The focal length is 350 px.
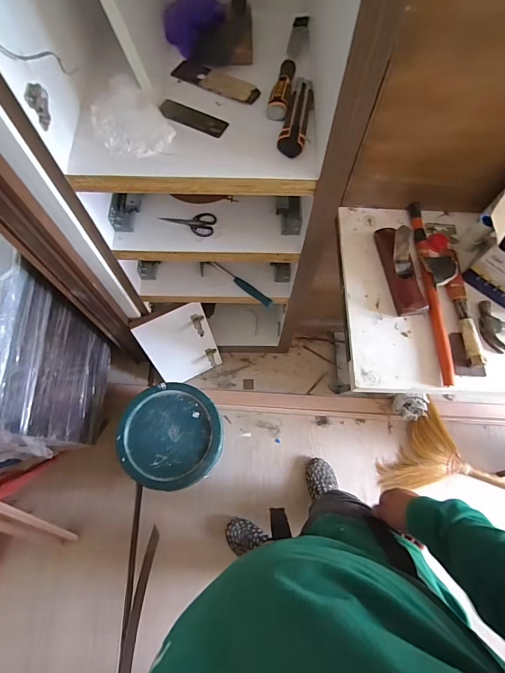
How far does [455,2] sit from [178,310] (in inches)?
35.48

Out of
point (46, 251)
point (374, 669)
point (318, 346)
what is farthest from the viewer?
point (318, 346)

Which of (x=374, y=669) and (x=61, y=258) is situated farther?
(x=61, y=258)

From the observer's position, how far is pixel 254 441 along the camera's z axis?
131.4 centimetres

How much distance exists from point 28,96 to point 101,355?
0.820m

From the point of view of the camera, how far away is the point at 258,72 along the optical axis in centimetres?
67.9

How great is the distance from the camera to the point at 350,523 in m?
0.546

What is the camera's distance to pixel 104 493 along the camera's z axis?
1.266 m

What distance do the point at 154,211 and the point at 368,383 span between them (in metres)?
0.605

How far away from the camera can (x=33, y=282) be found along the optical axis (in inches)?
31.94

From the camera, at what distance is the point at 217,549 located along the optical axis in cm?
115.5

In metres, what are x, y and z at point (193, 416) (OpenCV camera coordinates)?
(-0.174, 0.237, 1.042)

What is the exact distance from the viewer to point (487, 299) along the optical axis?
675mm

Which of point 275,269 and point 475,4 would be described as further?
point 275,269

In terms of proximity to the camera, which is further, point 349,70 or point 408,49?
point 408,49

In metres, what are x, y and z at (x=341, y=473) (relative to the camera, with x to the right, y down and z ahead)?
(0.321, 0.496, 1.274)

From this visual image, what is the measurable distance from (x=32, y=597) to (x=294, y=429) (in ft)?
3.327

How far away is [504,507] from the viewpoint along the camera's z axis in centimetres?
119.2

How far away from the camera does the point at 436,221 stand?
2.508 feet

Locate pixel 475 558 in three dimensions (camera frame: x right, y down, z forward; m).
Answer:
(0.249, 0.248, 0.394)

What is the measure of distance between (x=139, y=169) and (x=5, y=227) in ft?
0.890

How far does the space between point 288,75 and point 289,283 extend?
0.483 m

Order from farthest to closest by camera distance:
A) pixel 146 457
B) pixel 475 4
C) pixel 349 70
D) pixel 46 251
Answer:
pixel 146 457, pixel 46 251, pixel 475 4, pixel 349 70
